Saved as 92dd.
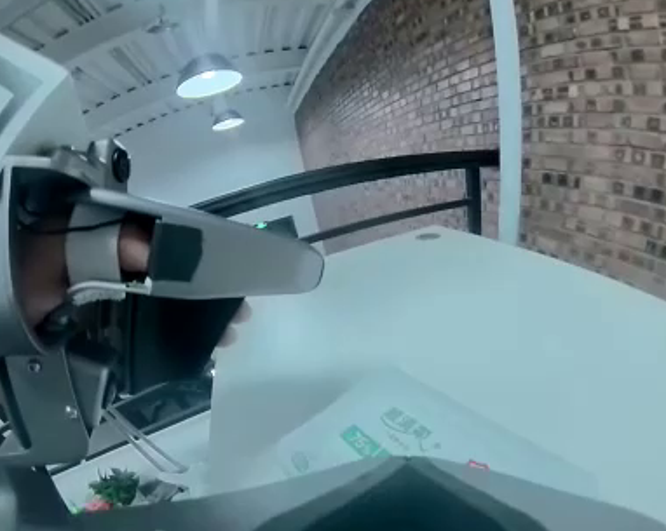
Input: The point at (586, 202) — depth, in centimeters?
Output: 73.9 cm.
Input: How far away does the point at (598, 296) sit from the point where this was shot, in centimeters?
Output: 25.3 cm.
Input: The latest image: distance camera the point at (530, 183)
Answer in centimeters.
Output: 98.6 cm.
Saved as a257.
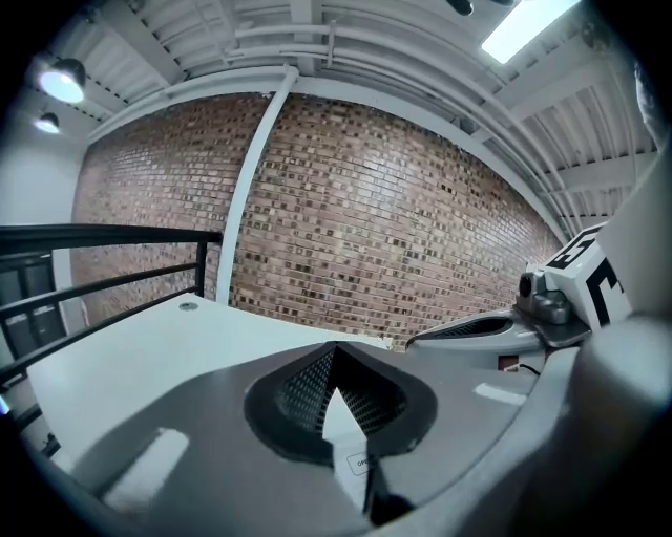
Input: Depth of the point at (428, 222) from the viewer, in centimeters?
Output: 119.7 cm.
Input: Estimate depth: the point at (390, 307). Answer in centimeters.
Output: 126.2 cm.
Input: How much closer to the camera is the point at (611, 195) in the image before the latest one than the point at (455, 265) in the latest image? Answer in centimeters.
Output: 63.1 cm.
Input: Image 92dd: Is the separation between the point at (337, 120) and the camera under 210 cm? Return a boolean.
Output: False
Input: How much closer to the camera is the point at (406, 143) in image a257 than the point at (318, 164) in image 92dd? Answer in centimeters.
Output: 344.8 cm.
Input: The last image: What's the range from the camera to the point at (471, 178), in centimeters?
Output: 117.6 cm.
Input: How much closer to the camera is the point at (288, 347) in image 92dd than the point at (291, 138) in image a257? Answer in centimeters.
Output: 67.3 cm.
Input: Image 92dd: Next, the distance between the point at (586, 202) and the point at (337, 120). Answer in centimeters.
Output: 295.6 cm.
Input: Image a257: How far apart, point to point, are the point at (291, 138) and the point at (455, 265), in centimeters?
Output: 177.9 cm.
